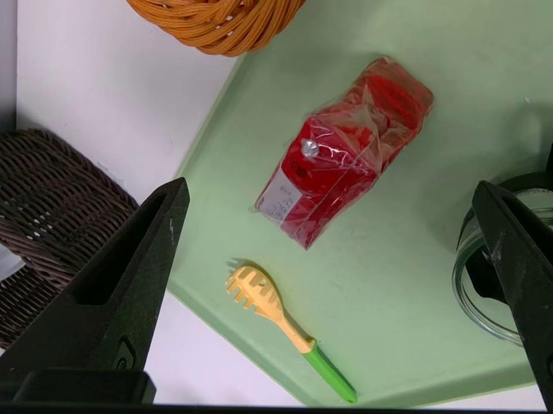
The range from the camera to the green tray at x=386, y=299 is 26.3 centimetres.
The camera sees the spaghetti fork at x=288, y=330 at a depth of 32.1 centimetres.
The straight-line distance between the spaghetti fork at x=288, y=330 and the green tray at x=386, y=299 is 9.9 centimetres.
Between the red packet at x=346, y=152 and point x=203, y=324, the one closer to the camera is the red packet at x=346, y=152.
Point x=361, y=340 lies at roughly 30.2 centimetres from the camera.
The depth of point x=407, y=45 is 17.0 centimetres.
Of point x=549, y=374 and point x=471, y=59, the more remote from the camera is point x=471, y=59.
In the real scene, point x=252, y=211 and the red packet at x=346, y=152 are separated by 17.3 centimetres, point to point.
